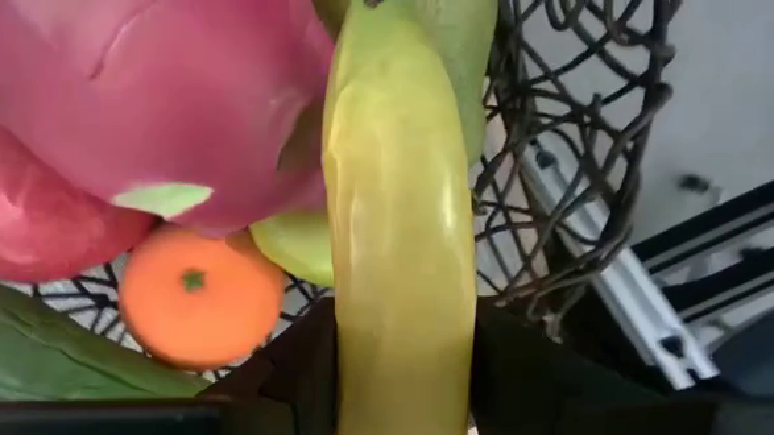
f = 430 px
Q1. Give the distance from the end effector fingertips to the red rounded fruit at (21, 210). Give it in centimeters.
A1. about 13.9 centimeters

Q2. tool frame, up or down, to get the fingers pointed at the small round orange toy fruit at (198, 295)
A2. down

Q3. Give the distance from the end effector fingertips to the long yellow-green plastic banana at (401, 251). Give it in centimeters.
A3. about 3.2 centimeters

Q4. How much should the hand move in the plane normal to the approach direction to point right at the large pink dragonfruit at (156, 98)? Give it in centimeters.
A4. left 5.9 centimeters / up 5.3 centimeters

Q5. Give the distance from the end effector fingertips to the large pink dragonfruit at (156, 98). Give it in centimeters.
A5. about 8.0 centimeters

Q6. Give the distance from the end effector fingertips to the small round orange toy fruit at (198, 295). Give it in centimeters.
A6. about 11.0 centimeters

